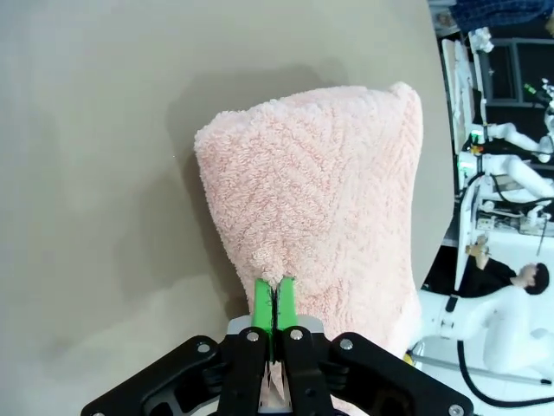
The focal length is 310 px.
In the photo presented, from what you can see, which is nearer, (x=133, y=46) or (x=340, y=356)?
(x=340, y=356)

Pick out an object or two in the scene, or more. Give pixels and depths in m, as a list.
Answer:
- towel (321, 199): 0.153 m

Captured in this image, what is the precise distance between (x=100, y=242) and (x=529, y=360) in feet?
2.831

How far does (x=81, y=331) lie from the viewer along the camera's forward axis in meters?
0.116

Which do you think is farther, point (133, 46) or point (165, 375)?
point (133, 46)

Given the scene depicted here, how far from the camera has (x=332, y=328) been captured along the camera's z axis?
0.169m

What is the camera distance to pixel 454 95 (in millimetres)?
1289

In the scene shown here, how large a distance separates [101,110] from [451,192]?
0.806m

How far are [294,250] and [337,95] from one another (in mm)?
88

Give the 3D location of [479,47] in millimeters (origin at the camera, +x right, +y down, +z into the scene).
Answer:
(2342, -1907, 2719)

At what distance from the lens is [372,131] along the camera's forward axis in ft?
0.576

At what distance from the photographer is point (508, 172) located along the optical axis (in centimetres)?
137.0

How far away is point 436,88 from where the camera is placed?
57.9cm

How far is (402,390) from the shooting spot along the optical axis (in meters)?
0.078

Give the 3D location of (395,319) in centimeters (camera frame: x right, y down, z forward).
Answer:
(9.0, 8.0, 21.6)

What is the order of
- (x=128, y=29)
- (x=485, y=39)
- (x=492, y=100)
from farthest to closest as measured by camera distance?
(x=492, y=100) > (x=485, y=39) > (x=128, y=29)

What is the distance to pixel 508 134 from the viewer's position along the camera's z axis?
184.2cm

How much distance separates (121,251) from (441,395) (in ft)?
0.452
